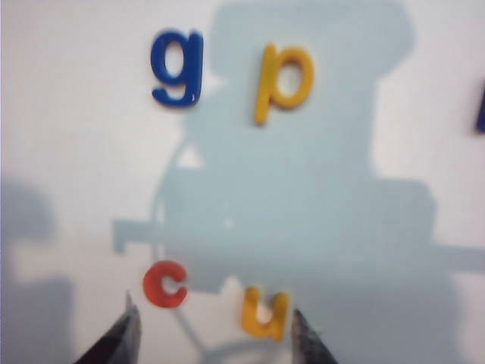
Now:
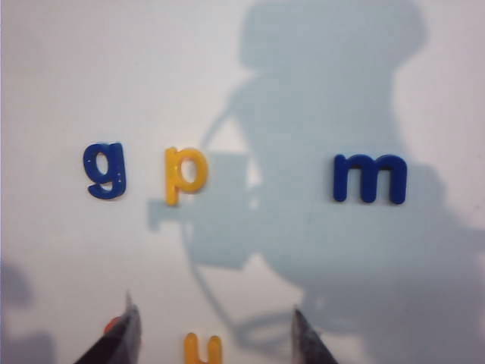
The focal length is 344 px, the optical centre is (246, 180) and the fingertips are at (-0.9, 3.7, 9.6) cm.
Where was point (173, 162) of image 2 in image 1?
[272, 63]
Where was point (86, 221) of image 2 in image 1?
[142, 136]
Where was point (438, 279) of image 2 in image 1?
out of view
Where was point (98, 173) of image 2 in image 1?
[167, 73]
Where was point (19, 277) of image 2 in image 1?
[37, 203]
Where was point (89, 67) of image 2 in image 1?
out of view
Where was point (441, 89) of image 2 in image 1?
out of view
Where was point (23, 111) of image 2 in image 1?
out of view
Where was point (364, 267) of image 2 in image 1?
out of view
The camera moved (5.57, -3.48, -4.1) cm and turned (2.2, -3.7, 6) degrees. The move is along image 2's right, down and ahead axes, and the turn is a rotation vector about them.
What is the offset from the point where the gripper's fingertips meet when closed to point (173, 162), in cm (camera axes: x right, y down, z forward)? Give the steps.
Match in image 1: (272, 63)
Lens distortion: small
Without the rotation = (272, 63) rotated by (-2.2, 3.7, -6) degrees = (282, 74)
Parallax in x = 282 - 173 = 109 px
Pixels from centre = 282 - 246 = 36 px
Depth = (focal length * move right - pixels from centre * move ahead) / parallax = (344 * 5.57 - 36 * (-4.1)) / 109 = (1916.08 - (-147.6)) / 109 = 2063.68 / 109 = 18.9 cm
Right of the camera = (x - centre x) * depth / focal length = (173 - 246) * 18.9 / 344 = -4.0 cm
Down from the camera = (y - centre y) * depth / focal length = (162 - 180) * 18.9 / 344 = -1.0 cm
Offset = (right, down, depth) - fingertips = (-4.0, -1.0, 18.9) - (-0.9, 3.7, 9.6) = (-3.1, -4.7, 9.3) cm
Would the fingertips close on that exact spot? no
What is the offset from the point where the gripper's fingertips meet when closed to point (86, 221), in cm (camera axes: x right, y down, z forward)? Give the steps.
Match in image 1: (142, 136)
Lens distortion: small
Without the rotation = (142, 136) rotated by (-2.2, 3.7, -6) degrees = (163, 160)
Parallax in x = 163 - 86 = 77 px
Pixels from centre = 163 - 246 = -83 px
Depth = (focal length * move right - pixels from centre * move ahead) / parallax = (344 * 5.57 - (-83) * (-4.1)) / 77 = (1916.08 - 340.3) / 77 = 1575.78 / 77 = 20.5 cm
Right of the camera = (x - centre x) * depth / focal length = (86 - 246) * 20.5 / 344 = -9.5 cm
Down from the camera = (y - centre y) * depth / focal length = (221 - 180) * 20.5 / 344 = 2.4 cm
Offset = (right, down, depth) - fingertips = (-9.5, 2.4, 20.5) - (-0.9, 3.7, 9.6) = (-8.6, -1.3, 10.9) cm
Would the fingertips close on that exact spot? no
